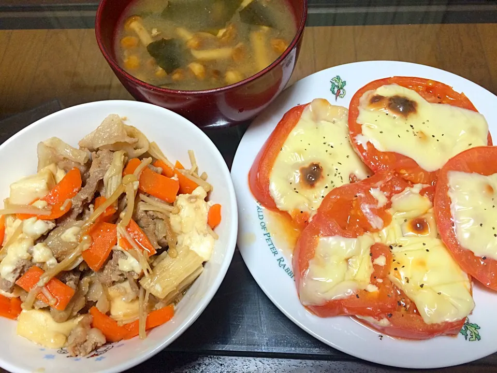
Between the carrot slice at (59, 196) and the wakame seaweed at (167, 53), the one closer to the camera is the carrot slice.
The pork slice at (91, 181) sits 36.3 centimetres from the camera.
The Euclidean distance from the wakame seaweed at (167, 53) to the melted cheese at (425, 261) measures 21.0 centimetres.
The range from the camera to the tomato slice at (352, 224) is 40.4 centimetres.
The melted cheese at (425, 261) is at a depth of 38.3 centimetres.
